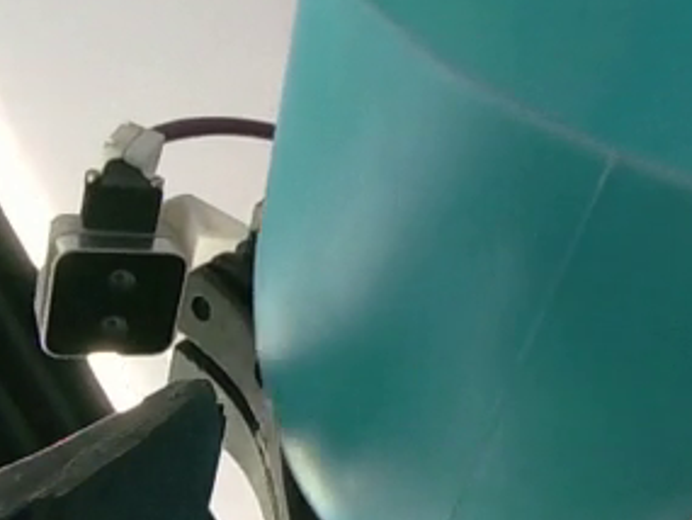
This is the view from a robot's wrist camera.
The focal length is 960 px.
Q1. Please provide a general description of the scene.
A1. A large, smooth teal surface with faint pale lines fills the right side of the view. On the left are a small box-shaped device with a dark front face and several grey and black mechanical parts. The background is pale, with a bright area towards the left.

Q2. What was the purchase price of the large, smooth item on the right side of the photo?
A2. The purchase price cannot be determined from this photo.

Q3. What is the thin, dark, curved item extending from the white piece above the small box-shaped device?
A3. A cable.

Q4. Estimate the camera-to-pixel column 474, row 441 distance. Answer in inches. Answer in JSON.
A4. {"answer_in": 4.2}

